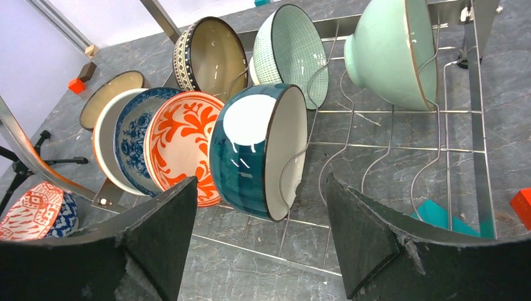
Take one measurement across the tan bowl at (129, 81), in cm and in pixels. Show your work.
Real span ≈ 12.9 cm
Edge pixels: (79, 121), (142, 73)
Span in pixels = √((142 − 79)² + (121 − 73)²) = 79 px
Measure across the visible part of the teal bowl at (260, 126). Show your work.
Real span ≈ 9.5 cm
Edge pixels: (246, 213), (268, 85)
Span in pixels = √((268 − 246)² + (213 − 85)²) = 130 px
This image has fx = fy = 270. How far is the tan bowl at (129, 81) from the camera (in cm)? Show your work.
Depth = focal length × real span / span in pixels = 270 × 12.9 / 79 = 44.1 cm
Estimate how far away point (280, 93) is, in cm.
18.7
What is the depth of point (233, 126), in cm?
18.5
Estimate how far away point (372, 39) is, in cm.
21.2
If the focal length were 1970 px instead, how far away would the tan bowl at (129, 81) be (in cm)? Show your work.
Depth = focal length × real span / span in pixels = 1970 × 12.9 / 79 = 321.7 cm
